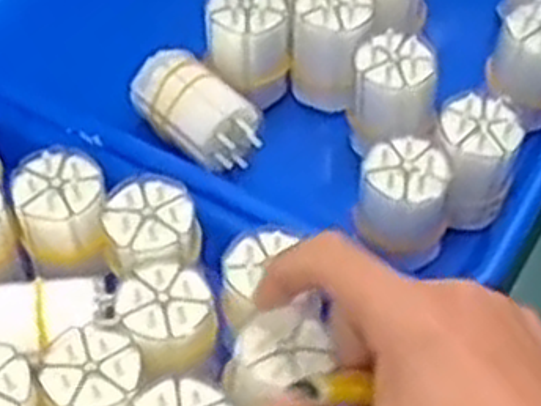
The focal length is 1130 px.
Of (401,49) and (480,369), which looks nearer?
(480,369)

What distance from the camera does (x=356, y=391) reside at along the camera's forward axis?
0.403 meters

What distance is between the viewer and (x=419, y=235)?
1.676ft

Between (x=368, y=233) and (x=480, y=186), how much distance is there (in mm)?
56

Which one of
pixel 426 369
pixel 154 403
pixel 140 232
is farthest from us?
pixel 140 232

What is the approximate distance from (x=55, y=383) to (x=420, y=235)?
0.592ft

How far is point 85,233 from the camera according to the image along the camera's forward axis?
488 millimetres

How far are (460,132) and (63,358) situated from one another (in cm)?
20.1

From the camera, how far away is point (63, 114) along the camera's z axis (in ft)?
2.585

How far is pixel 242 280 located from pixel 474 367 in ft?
0.372

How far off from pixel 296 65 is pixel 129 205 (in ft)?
0.467

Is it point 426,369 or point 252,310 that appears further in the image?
point 252,310

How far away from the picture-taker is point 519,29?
543 millimetres

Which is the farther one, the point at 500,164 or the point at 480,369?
the point at 500,164

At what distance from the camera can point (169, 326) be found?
441 millimetres

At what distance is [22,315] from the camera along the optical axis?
18.40 inches

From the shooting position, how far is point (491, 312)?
404 millimetres

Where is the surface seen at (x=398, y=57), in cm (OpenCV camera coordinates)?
(5.9, -6.7, 52.8)

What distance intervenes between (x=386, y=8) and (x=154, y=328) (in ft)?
0.701

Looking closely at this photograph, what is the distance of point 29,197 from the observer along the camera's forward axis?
1.564ft

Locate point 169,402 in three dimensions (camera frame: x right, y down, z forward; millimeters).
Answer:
(-38, 74, 417)

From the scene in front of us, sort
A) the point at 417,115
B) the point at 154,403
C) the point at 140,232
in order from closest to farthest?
the point at 154,403 < the point at 140,232 < the point at 417,115

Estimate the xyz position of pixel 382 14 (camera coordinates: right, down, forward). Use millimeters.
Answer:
(55, -92, 561)
